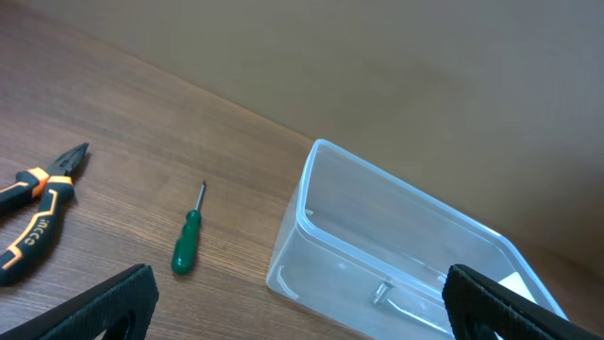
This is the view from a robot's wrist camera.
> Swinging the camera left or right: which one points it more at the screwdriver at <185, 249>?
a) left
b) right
a
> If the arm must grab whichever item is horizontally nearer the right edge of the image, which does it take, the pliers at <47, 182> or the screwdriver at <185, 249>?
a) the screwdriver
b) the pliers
a
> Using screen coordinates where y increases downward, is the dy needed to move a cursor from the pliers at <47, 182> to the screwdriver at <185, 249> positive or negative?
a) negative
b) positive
b
